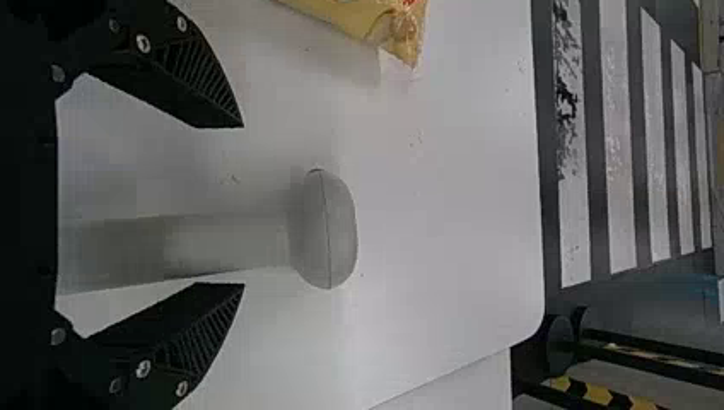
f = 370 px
In this image, the depth of the surface at x=267, y=364 is roughly 239 mm.
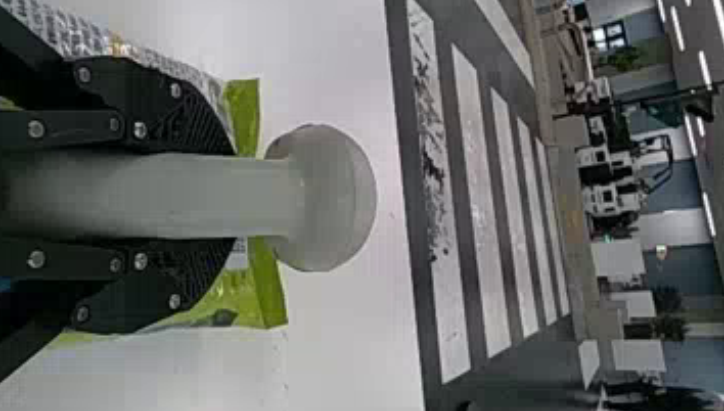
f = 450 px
In this image, the depth of the green bag at pixel x=268, y=281 is roughly 267 mm.
